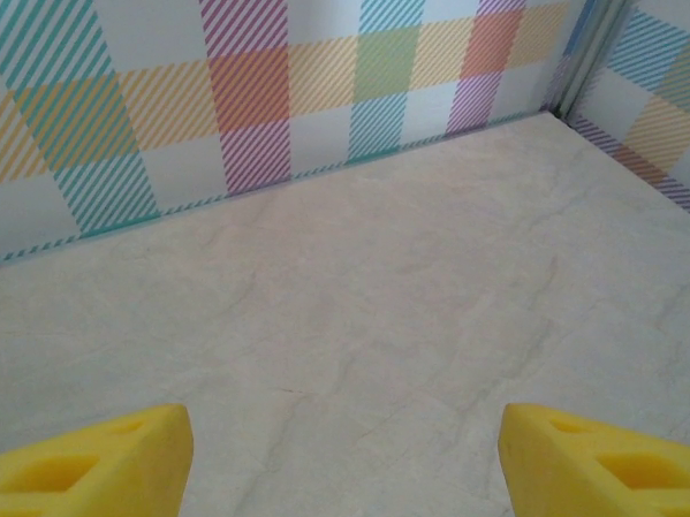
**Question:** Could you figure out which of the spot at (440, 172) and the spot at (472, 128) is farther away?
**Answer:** spot at (472, 128)

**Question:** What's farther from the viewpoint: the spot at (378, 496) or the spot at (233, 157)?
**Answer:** spot at (233, 157)

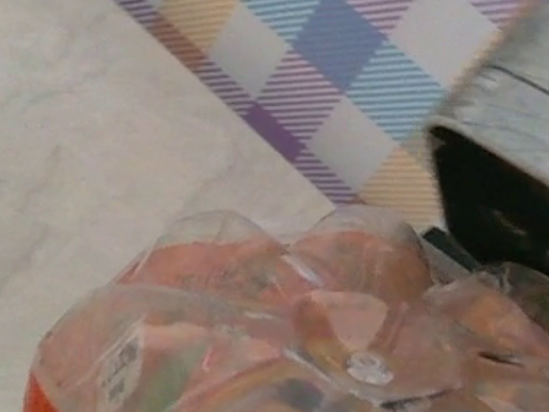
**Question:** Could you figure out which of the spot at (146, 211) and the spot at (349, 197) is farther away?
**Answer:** spot at (349, 197)

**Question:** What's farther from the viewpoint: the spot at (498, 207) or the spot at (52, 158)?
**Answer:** spot at (52, 158)

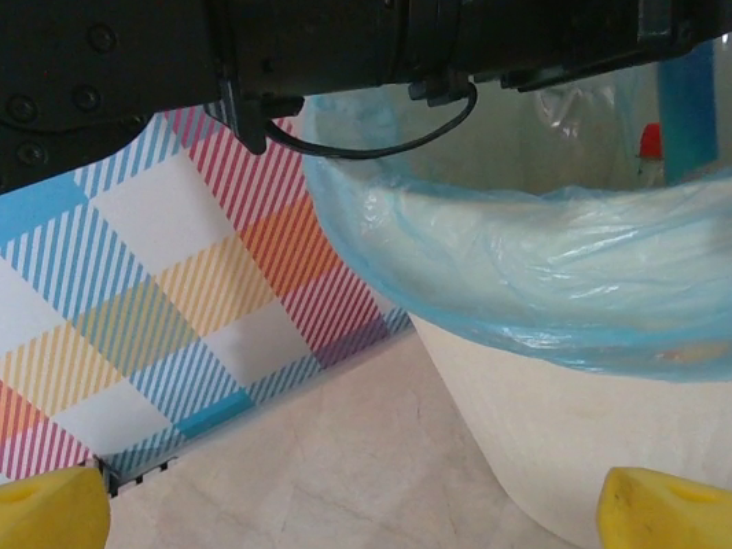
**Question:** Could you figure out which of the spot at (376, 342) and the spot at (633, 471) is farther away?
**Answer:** spot at (376, 342)

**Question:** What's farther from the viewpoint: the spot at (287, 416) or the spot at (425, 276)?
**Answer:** spot at (287, 416)

